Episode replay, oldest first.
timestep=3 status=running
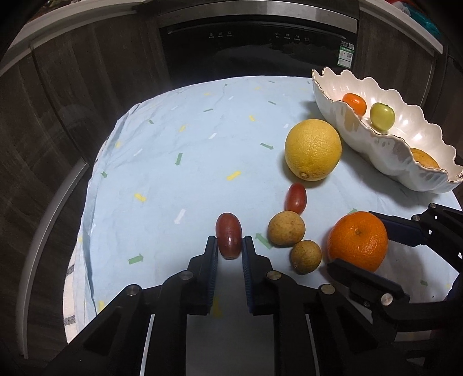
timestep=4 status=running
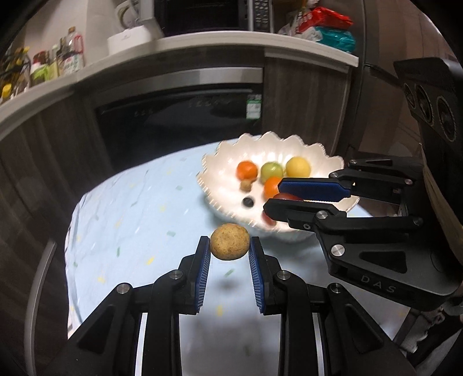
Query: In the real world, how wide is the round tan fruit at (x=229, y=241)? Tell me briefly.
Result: About 26 mm.
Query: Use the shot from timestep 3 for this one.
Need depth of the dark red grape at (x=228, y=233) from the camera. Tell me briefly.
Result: Depth: 118 mm.
